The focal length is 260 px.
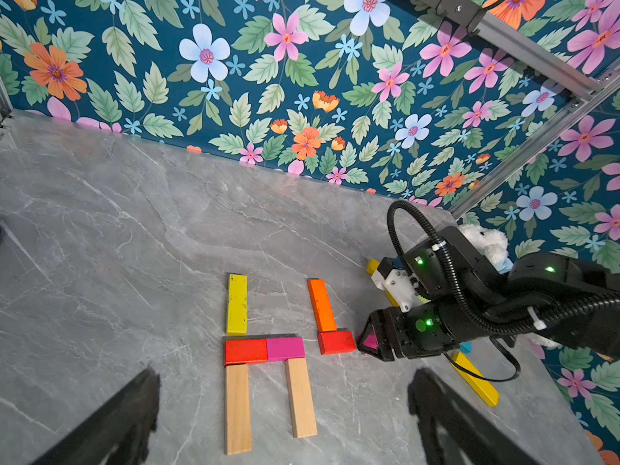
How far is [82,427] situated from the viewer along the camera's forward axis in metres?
0.063

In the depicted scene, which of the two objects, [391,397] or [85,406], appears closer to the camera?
[85,406]

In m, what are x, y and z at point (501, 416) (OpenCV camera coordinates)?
(0.351, 0.318, 0.506)

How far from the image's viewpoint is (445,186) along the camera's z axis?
0.818m

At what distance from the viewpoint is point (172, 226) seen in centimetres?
43.7

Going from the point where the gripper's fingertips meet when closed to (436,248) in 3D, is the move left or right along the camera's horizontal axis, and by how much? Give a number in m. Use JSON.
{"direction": "right", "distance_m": 0.153}

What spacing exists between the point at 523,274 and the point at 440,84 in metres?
0.464

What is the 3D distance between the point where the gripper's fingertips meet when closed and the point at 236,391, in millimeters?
287

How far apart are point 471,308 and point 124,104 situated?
0.651 m

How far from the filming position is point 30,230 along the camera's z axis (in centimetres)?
33.8

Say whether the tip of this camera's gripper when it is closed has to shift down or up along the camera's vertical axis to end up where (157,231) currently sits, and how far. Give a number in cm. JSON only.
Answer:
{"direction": "up", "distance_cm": 5.2}

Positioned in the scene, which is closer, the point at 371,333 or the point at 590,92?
the point at 371,333

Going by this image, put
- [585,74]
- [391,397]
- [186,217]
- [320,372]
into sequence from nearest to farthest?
[320,372]
[391,397]
[186,217]
[585,74]

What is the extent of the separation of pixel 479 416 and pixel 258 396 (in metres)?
0.335

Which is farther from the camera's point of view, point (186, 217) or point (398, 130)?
point (398, 130)

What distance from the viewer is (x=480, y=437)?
0.075 m

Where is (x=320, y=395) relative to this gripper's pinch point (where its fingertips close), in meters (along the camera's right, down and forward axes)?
(0.021, 0.174, 0.287)

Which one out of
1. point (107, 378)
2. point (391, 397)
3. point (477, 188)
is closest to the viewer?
point (107, 378)

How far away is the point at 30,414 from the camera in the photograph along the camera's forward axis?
0.245 m

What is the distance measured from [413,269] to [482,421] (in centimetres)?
28.3

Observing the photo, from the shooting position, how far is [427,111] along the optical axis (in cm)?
61.9

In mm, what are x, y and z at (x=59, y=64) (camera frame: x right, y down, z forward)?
(-435, -274, 420)

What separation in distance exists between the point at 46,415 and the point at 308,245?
0.432m

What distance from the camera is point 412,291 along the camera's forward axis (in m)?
0.382

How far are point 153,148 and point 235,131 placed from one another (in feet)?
0.576

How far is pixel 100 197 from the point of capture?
1.351 feet

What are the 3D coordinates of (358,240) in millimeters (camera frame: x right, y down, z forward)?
(111, 19, 628)
